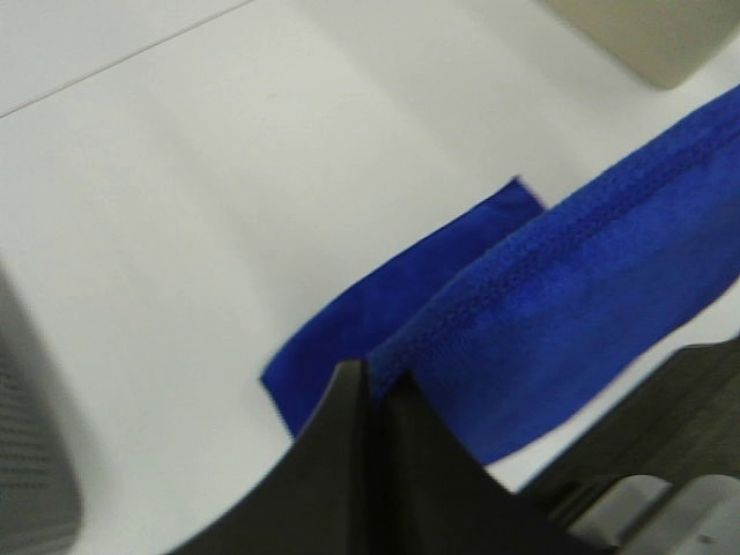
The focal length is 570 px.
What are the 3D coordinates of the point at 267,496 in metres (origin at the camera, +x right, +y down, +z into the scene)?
(-0.012, 0.030, 0.071)

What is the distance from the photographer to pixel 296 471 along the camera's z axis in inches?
3.04

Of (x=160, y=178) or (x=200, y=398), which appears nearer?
(x=200, y=398)

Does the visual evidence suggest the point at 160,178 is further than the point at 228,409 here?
Yes

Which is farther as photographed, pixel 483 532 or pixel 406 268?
pixel 406 268

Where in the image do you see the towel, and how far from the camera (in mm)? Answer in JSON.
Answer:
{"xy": [385, 302], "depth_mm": 527}

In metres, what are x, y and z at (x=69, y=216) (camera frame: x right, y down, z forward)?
(-0.287, -0.034, 0.553)

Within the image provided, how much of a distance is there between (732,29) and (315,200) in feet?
1.414

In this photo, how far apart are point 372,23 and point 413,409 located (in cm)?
64.2

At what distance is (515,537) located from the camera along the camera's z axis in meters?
0.061

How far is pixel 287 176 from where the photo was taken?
0.580 metres

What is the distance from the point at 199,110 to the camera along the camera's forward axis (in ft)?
1.990

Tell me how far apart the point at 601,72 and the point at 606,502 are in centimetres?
52.5

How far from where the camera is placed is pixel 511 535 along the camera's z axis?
61mm

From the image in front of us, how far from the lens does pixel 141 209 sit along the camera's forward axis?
0.560 meters

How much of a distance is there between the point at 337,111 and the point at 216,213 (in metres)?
0.170

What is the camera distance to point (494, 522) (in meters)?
0.065

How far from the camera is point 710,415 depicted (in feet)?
3.946
